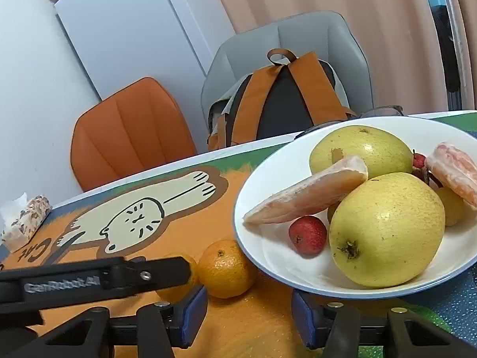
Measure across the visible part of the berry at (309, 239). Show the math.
Actual size ~ 2.8 cm
Endpoints: (301, 217), (316, 256)
Size in the image = sqrt((316 - 301)**2 + (256 - 217)**2) = 42 px
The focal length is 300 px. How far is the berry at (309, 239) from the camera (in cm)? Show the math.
Depth = focal length * actual size / size in the image = 300 * 2.8 / 42 = 20.0 cm
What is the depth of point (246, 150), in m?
0.41
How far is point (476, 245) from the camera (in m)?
0.12
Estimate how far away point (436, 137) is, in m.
0.21
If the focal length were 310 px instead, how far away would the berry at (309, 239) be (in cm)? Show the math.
Depth = focal length * actual size / size in the image = 310 * 2.8 / 42 = 20.7 cm
